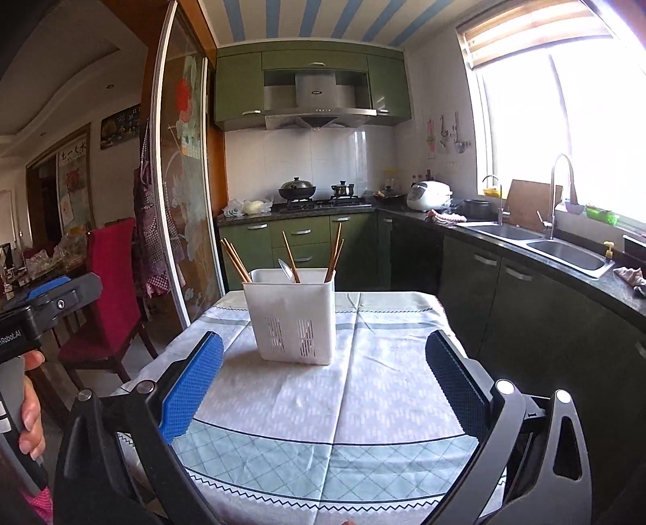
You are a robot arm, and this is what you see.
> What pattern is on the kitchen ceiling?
Blue and pale stripes
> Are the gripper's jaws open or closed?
Open
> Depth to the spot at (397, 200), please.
Approx. 2.02 m.
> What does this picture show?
A kitchen with green cabinets, a stove and a sink, seen from behind a gripper facing a cloth-covered table that holds a white container of chopsticks.
